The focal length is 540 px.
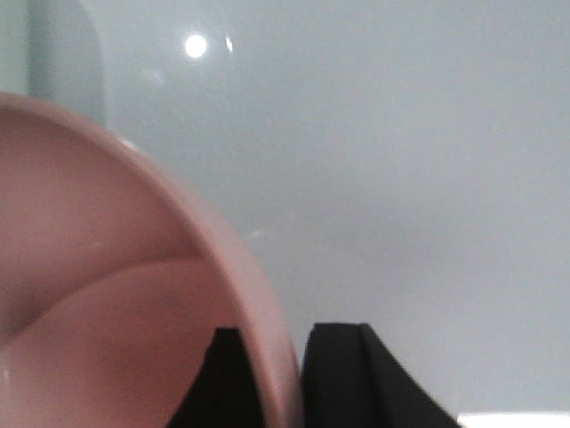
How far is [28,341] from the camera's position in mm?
158

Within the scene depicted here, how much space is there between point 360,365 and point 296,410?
0.050 feet

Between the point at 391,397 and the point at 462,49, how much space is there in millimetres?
196

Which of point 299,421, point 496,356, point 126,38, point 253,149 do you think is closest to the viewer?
point 299,421

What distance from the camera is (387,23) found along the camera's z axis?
0.818 feet

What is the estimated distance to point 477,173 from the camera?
23.4cm

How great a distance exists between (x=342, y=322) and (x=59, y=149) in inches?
5.69

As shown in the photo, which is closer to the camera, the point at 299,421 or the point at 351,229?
the point at 299,421

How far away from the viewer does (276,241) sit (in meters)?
0.242

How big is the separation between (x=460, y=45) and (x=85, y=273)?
18.3cm

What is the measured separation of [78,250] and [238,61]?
14.1 centimetres

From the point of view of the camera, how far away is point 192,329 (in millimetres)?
154

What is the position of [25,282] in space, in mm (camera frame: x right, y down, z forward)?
(-73, 19, 153)

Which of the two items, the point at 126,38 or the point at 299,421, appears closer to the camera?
the point at 299,421

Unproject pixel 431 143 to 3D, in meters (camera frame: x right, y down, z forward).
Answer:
(0.064, -0.031, 0.239)

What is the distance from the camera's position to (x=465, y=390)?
0.736ft

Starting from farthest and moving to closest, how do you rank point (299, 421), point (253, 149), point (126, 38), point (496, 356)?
point (126, 38)
point (253, 149)
point (496, 356)
point (299, 421)

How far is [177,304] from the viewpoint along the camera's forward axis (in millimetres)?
155

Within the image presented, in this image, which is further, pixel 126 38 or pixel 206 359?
pixel 126 38

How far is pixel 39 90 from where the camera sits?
277 mm

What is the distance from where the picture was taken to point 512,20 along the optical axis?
0.782 feet

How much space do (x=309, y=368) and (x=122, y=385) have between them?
7.7 cm

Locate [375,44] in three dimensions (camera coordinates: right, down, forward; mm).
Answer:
(41, -77, 249)
